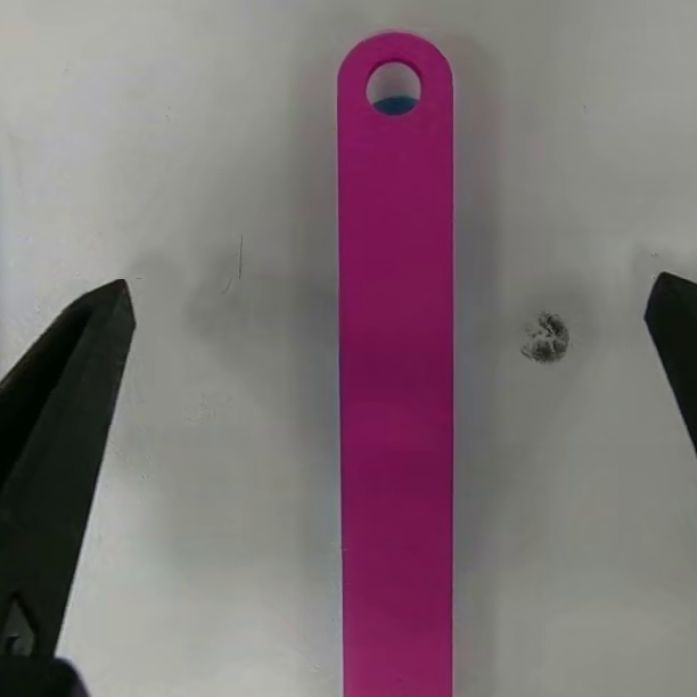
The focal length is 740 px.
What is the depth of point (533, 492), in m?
0.139
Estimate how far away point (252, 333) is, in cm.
13.9
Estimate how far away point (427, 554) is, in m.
0.124
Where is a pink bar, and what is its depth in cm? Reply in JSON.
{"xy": [396, 369], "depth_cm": 12.3}
